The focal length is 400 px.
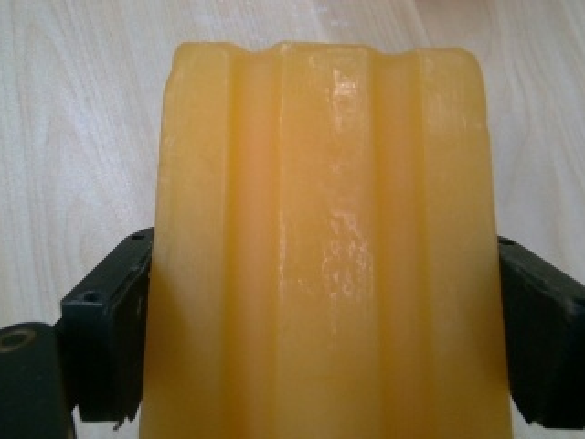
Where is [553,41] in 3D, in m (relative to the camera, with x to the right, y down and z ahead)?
(0.114, -0.078, 0.178)

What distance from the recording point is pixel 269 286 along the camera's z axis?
0.242ft

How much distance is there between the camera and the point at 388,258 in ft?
0.253

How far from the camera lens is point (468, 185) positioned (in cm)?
8.0

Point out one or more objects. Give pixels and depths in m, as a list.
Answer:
- cup (328, 247): 0.075 m

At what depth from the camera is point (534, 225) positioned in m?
0.164

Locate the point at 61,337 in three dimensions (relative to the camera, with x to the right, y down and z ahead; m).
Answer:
(-0.037, 0.019, 0.062)

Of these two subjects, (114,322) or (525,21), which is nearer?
(114,322)

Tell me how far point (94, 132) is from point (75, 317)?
124 millimetres

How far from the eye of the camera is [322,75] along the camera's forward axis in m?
0.082

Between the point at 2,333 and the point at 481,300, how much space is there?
84mm

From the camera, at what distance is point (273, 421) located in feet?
0.229

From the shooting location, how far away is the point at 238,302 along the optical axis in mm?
74

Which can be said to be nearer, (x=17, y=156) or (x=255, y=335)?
(x=255, y=335)

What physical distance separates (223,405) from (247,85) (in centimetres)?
6.3

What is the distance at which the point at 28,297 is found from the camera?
0.495ft

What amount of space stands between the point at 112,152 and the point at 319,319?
12.8 centimetres

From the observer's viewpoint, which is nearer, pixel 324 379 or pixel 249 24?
pixel 324 379
